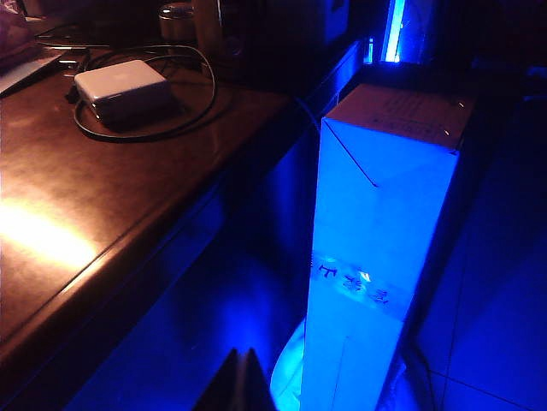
- the tall blue-lit cardboard box near x=385, y=248 horizontal side vs hand: right
- the tall blue-lit cardboard box near x=385, y=248 axial distance ahead of gripper (m): 0.242
